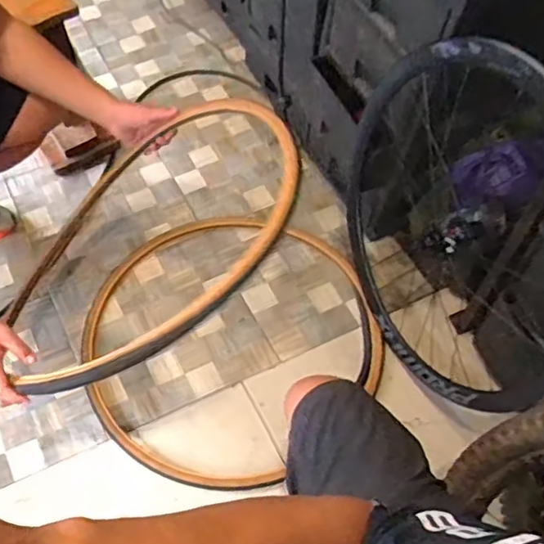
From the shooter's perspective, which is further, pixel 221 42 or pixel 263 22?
pixel 221 42

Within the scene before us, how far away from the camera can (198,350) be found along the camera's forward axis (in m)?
1.31

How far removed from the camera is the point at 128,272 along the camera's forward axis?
1.41 meters

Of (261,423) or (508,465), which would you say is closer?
(508,465)

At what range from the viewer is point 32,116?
1237mm

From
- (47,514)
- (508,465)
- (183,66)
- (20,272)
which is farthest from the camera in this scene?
(183,66)

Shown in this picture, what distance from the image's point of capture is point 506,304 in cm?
109.2

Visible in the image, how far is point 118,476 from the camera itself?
1.16 m

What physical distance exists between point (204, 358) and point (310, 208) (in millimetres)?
483

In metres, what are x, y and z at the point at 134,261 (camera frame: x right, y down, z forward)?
(-0.324, -0.022, 1.415)

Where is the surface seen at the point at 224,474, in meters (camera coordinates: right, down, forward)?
(-0.092, 0.391, 1.130)

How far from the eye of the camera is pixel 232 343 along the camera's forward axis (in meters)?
1.32

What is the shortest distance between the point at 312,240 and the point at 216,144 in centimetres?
43.7

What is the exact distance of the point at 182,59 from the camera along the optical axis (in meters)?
1.87

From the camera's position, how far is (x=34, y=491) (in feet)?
3.69

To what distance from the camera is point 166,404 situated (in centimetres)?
123.9

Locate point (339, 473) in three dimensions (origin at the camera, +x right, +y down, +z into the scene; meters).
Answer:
(0.073, 0.224, 0.662)

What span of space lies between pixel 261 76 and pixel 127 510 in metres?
1.25

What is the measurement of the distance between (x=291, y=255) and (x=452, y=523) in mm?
1095

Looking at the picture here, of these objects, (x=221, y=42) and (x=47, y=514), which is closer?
(x=47, y=514)

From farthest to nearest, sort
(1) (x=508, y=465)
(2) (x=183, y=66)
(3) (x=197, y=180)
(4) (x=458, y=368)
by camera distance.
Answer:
(2) (x=183, y=66) > (3) (x=197, y=180) > (4) (x=458, y=368) > (1) (x=508, y=465)

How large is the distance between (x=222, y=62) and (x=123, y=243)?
26.53 inches

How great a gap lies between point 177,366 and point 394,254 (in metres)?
0.57
